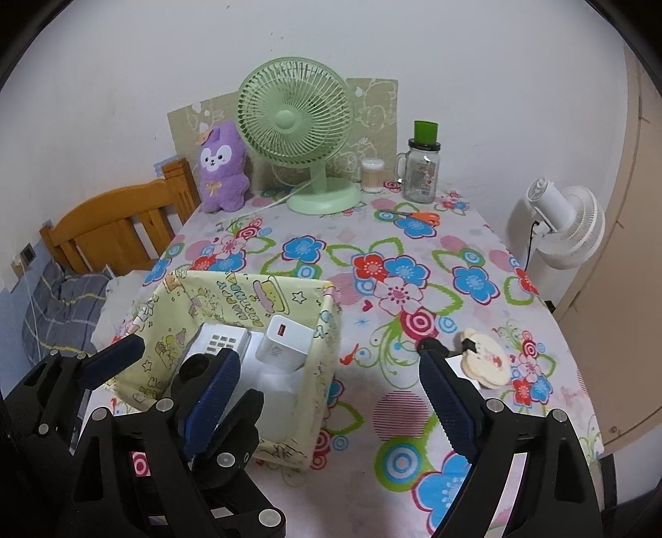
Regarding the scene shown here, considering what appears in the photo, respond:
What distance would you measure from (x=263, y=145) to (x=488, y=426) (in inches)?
18.95

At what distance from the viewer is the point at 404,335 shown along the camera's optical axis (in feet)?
0.968

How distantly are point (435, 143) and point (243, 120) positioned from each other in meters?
0.390

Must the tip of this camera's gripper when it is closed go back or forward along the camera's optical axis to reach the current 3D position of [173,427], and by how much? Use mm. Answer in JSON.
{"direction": "back", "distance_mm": 67}

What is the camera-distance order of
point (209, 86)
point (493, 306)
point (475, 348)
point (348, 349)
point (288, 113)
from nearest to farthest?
point (475, 348)
point (348, 349)
point (493, 306)
point (288, 113)
point (209, 86)

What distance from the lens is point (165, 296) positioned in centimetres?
24.7

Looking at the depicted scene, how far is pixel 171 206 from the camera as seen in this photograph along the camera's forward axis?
65.3cm

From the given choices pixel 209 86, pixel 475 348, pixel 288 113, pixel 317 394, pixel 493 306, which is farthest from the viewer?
pixel 209 86

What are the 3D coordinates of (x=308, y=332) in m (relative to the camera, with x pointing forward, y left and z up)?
(0.236, 0.018, -0.046)

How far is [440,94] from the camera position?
464mm

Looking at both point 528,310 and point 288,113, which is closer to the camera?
point 528,310

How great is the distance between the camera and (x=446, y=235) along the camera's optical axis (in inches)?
17.38

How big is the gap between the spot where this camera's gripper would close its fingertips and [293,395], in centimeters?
14.3

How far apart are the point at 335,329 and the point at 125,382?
0.728 feet

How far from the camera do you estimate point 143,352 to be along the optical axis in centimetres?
13.7

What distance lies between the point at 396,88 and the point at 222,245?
0.545 meters

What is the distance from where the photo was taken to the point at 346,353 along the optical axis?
285 millimetres

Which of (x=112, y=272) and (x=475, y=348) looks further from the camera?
(x=112, y=272)

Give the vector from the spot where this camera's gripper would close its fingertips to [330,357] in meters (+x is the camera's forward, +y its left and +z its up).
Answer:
(0.089, 0.000, -0.029)

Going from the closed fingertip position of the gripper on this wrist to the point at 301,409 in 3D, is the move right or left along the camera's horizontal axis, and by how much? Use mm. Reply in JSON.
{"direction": "left", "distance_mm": 19}

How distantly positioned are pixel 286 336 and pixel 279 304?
41 millimetres

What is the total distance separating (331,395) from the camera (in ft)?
0.815

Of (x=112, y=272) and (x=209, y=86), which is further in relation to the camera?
(x=112, y=272)

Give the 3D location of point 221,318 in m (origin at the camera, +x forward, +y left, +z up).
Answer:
(0.290, 0.130, -0.043)

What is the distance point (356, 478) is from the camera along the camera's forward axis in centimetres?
18.3

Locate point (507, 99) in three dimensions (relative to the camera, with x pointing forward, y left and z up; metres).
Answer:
(0.432, -0.499, 0.510)

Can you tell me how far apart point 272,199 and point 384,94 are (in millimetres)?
391
